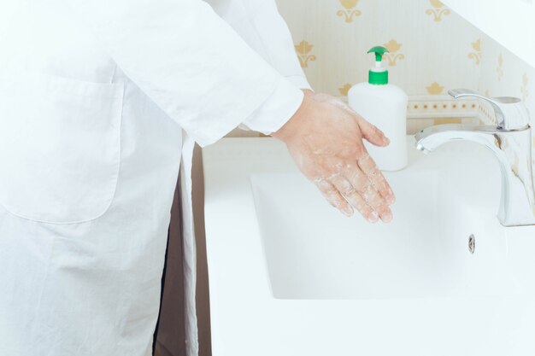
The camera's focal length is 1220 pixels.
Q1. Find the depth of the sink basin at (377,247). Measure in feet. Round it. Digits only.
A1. 6

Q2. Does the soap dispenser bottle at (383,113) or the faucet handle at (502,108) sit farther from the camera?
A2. soap dispenser bottle

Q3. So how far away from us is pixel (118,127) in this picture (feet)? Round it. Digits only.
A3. 6

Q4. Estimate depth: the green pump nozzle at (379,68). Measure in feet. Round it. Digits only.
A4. 6

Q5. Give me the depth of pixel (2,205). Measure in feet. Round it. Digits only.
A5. 6

